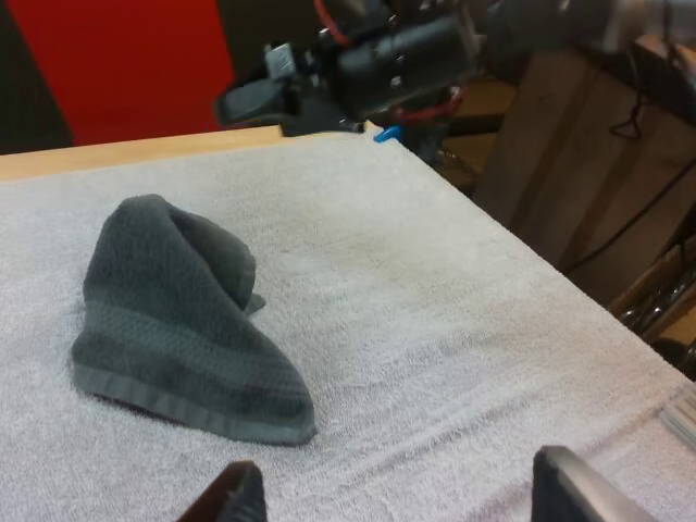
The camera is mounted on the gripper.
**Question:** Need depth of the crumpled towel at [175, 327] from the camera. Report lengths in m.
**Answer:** 0.49

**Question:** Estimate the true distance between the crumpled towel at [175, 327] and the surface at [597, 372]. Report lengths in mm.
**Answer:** 378

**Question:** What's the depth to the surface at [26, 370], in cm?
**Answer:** 48

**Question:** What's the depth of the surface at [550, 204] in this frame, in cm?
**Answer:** 146

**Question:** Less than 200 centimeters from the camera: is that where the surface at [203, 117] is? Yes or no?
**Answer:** Yes.

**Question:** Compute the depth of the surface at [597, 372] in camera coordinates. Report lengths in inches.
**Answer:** 24

